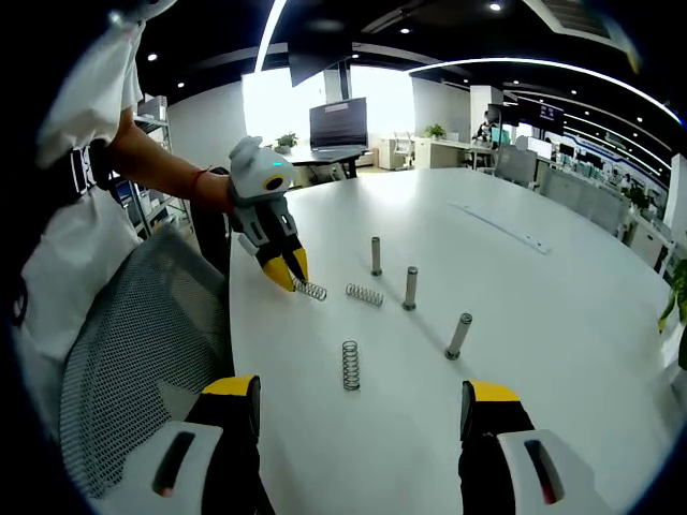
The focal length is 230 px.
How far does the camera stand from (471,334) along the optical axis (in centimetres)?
23.4

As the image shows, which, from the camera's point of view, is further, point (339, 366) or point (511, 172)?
point (511, 172)

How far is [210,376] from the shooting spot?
207 mm

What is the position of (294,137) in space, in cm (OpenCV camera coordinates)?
(-88.3, -196.7, 278.5)

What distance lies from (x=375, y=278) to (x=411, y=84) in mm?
5555

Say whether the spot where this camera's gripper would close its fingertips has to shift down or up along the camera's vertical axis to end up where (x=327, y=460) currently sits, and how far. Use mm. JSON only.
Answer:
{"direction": "down", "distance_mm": 92}

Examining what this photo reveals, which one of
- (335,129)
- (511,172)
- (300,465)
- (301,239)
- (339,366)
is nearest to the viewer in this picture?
(300,465)

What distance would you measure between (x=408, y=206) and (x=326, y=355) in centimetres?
45.4

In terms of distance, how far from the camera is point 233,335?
0.254 meters

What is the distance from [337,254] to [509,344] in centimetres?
29.9

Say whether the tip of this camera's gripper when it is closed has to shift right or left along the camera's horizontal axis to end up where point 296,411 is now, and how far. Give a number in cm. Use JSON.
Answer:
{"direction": "left", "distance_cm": 5.8}

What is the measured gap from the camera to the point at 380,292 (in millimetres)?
306

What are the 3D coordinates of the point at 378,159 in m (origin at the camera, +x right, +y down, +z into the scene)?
(0.494, -2.483, 4.483)

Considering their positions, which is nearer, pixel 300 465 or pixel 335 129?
pixel 300 465

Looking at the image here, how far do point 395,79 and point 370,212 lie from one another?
16.792 feet

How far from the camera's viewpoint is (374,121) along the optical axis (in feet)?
13.073

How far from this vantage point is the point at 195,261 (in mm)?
306

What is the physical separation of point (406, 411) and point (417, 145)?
13.838 ft

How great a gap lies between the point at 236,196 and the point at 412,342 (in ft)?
0.863

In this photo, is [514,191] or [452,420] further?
[514,191]

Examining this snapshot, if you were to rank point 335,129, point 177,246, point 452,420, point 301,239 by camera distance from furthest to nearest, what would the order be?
point 335,129 > point 301,239 > point 177,246 > point 452,420

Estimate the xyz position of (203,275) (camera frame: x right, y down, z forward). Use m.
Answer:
(-0.252, 0.003, 0.316)

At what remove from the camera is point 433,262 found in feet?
1.164

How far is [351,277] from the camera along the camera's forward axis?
1.107 feet

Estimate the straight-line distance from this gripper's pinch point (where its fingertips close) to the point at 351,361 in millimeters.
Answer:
91

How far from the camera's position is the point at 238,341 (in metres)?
0.246

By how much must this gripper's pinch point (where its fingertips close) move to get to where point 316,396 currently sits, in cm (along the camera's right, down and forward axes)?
(-4.1, 5.5, 6.5)
